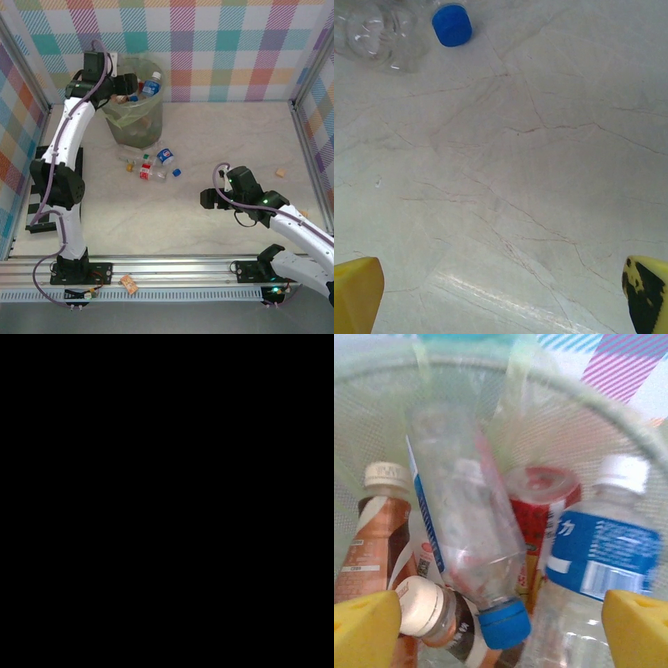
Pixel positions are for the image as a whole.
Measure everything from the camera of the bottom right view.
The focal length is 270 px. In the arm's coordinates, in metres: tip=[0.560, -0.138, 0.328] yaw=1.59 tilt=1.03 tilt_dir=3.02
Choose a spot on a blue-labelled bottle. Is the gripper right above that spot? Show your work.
Blue-labelled bottle: at (604, 550)
Where the gripper would land: (467, 635)
Offset right in the picture ≈ 0.065 m
Offset up in the picture ≈ 0.037 m
Picture right, in the arm's axes = (cos(yaw), sin(yaw)) = (cos(1.59), sin(1.59)) = (-0.019, 1.000)
Picture up, in the arm's axes = (-sin(yaw), cos(yaw)) = (-1.000, -0.019)
Move = offset right × picture right + offset up × picture up = 0.065 × (-0.019, 1.000) + 0.037 × (-1.000, -0.019) = (-0.038, 0.064) m
New position = tip + move = (0.560, -0.138) + (-0.038, 0.064) = (0.522, -0.074) m
Distance to move = √((-0.038)² + 0.064²) = 0.074 m
Lined up (within 0.02 m)? 0.074 ≥ 0.02, so no
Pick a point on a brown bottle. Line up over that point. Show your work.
Brown bottle: at (367, 536)
Where the gripper would land: (467, 635)
Offset right in the picture ≈ -0.073 m
Offset up in the picture ≈ 0.061 m
Picture right, in the arm's axes = (cos(yaw), sin(yaw)) = (cos(1.59), sin(1.59)) = (-0.019, 1.000)
Picture up, in the arm's axes = (-sin(yaw), cos(yaw)) = (-1.000, -0.019)
Move = offset right × picture right + offset up × picture up = -0.073 × (-0.019, 1.000) + 0.061 × (-1.000, -0.019) = (-0.060, -0.074) m
New position = tip + move = (0.560, -0.138) + (-0.060, -0.074) = (0.500, -0.212) m
Distance to move = √((-0.060)² + (-0.074)²) = 0.095 m
Lined up to begin with (within 0.02 m)? 0.095 ≥ 0.02, so no
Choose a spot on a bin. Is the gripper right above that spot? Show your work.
Bin: at (642, 432)
Where the gripper would land: (467, 635)
Offset right in the picture ≈ 0.099 m
Offset up in the picture ≈ 0.115 m
Picture right, in the arm's axes = (cos(yaw), sin(yaw)) = (cos(1.59), sin(1.59)) = (-0.019, 1.000)
Picture up, in the arm's axes = (-sin(yaw), cos(yaw)) = (-1.000, -0.019)
Move = offset right × picture right + offset up × picture up = 0.099 × (-0.019, 1.000) + 0.115 × (-1.000, -0.019) = (-0.117, 0.097) m
New position = tip + move = (0.560, -0.138) + (-0.117, 0.097) = (0.443, -0.041) m
Distance to move = √((-0.117)² + 0.097²) = 0.152 m
Lined up (within 0.02 m)? 0.152 ≥ 0.02, so no
